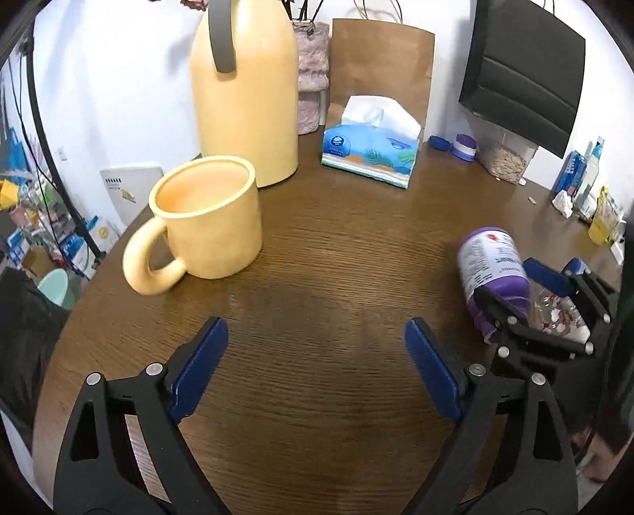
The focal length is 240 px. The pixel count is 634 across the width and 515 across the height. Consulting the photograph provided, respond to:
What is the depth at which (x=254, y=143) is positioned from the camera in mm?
256

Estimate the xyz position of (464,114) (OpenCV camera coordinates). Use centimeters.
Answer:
(34.2, -31.5, 42.0)

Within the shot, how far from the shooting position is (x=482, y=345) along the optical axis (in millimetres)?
168

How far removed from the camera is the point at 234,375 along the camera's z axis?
15.1 centimetres

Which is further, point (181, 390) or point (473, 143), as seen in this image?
point (473, 143)

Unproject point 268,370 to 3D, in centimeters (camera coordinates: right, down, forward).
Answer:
(-3.3, 8.4, 15.6)

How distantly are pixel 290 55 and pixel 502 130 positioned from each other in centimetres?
44.3

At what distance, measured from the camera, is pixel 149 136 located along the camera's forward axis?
581mm

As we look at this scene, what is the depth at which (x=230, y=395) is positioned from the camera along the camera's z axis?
0.140 meters

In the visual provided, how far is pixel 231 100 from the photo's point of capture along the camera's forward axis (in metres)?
0.211

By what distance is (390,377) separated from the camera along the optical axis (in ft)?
0.507

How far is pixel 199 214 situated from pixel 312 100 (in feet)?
1.197

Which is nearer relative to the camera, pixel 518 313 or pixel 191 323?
pixel 518 313

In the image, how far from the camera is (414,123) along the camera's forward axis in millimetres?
304

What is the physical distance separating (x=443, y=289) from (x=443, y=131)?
445mm

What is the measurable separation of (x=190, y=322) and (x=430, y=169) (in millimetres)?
423

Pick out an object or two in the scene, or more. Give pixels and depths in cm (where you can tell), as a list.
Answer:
- tall yellow thermos (245, 91): 20.8 cm
- tissue box (369, 154): 30.6 cm
- black bag (523, 75)
- yellow mug (207, 219): 16.0 cm
- brown table (337, 257): 23.1 cm
- bottle (491, 265): 16.4 cm

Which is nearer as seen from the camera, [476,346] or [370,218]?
[476,346]
